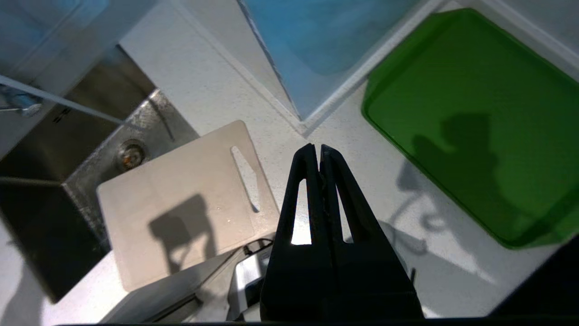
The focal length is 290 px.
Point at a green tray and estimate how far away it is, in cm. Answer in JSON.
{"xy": [475, 117], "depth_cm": 55.6}
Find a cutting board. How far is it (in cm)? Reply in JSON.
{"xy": [181, 203], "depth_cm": 64.3}
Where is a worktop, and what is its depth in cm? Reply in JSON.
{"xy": [198, 81], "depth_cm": 71.8}
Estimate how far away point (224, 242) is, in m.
0.610
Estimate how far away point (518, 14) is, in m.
0.552
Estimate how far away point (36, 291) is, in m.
0.648
